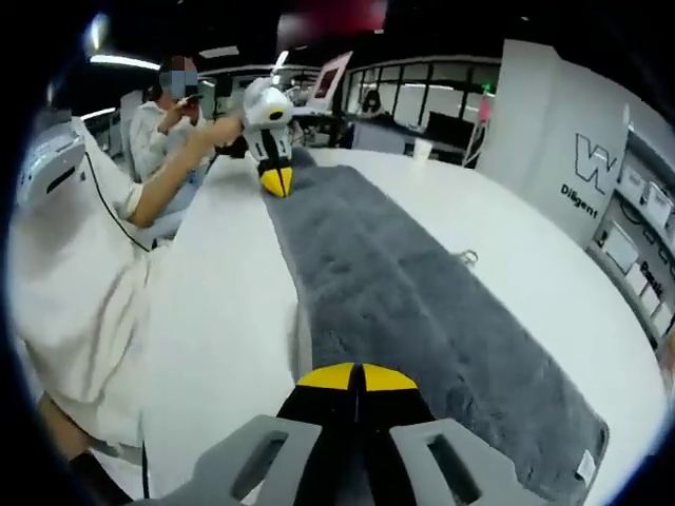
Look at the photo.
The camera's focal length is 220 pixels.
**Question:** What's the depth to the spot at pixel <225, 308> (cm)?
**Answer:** 17.2 centimetres.

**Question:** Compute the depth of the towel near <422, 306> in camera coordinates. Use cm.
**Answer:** 19.8 centimetres.

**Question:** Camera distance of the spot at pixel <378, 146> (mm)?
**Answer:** 2351 millimetres.

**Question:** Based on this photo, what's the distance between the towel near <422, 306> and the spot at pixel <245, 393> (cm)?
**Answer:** 16.5 centimetres.

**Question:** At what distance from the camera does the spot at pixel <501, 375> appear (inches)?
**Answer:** 5.8 inches.

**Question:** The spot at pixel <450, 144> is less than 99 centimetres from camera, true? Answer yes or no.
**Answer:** No.

